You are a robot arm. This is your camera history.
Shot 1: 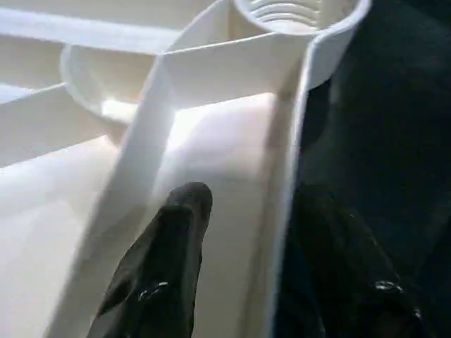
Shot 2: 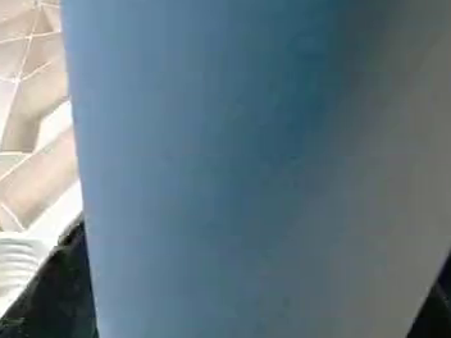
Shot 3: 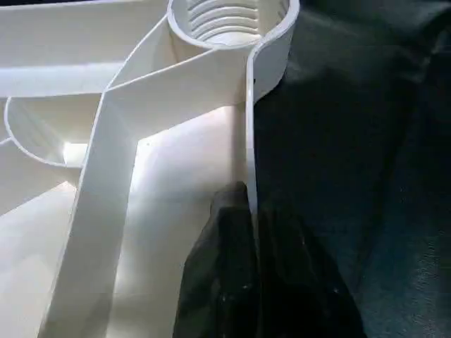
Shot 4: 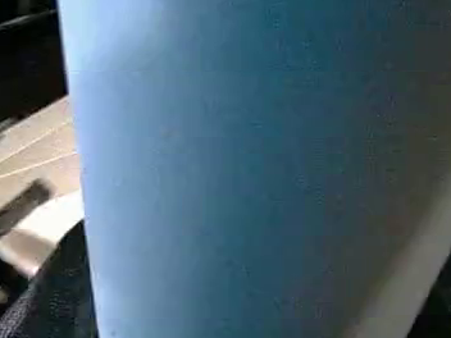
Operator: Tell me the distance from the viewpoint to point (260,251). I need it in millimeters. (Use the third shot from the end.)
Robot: 51
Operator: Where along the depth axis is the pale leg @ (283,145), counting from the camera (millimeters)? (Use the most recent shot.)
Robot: 45
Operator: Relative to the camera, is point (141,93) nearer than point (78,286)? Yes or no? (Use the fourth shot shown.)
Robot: yes
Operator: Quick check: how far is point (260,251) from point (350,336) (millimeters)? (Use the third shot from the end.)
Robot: 18
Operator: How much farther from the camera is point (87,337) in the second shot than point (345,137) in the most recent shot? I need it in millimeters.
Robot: 23
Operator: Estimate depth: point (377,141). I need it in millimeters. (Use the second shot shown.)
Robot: 46
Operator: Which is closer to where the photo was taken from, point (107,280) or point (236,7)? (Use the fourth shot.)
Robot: point (236,7)
